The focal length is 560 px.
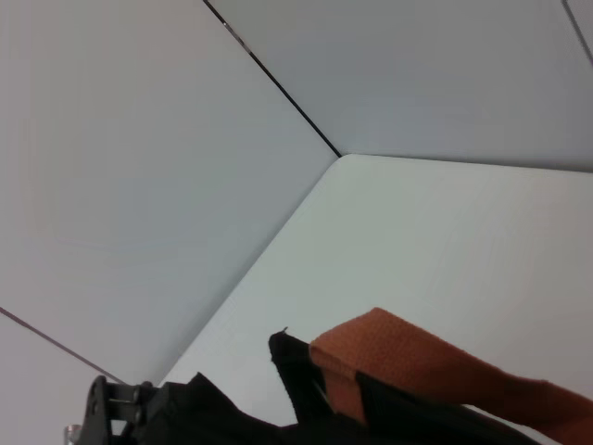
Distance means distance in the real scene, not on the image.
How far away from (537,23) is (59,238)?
509 millimetres

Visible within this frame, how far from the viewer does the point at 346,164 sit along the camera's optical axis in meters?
0.74

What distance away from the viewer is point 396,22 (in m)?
0.47

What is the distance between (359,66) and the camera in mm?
560

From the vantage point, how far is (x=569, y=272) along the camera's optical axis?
16.47 inches

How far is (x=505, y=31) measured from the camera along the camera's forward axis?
0.40 metres

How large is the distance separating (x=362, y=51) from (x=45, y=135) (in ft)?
1.11

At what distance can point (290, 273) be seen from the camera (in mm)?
658

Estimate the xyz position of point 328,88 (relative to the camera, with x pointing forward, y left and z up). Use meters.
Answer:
(0.643, -0.029, 0.155)

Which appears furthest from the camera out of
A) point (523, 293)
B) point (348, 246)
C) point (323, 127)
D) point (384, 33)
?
point (323, 127)

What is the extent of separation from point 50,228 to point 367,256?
34.3 centimetres

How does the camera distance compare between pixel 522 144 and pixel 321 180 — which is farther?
pixel 321 180

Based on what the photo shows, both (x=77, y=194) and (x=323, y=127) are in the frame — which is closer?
(x=77, y=194)

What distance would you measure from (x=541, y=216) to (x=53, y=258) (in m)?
0.50

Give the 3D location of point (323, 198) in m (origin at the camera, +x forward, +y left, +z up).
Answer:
(0.722, -0.027, 0.032)

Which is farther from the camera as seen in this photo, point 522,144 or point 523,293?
point 522,144

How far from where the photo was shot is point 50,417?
2.128 ft

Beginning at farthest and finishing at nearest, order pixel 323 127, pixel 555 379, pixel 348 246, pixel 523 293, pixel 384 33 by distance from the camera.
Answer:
1. pixel 323 127
2. pixel 348 246
3. pixel 384 33
4. pixel 523 293
5. pixel 555 379

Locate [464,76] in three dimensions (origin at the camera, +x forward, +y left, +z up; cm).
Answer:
(47.3, -13.5, 12.3)

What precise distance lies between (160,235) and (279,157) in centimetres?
18.4

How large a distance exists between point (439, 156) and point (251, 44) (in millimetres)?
264

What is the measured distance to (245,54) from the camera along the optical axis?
69.5cm

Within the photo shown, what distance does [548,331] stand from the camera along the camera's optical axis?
15.64 inches
